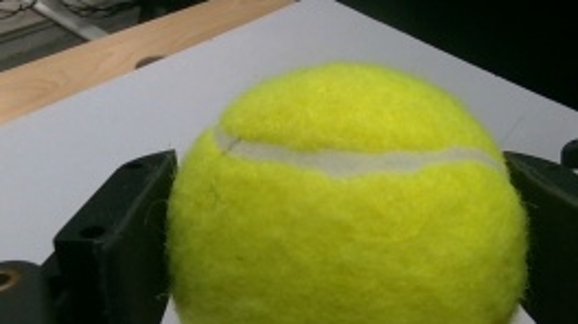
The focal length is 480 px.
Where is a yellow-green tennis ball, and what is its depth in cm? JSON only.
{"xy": [347, 217], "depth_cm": 6.0}
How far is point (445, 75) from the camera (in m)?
0.52
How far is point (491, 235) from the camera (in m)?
0.07
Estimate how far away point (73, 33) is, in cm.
175.4
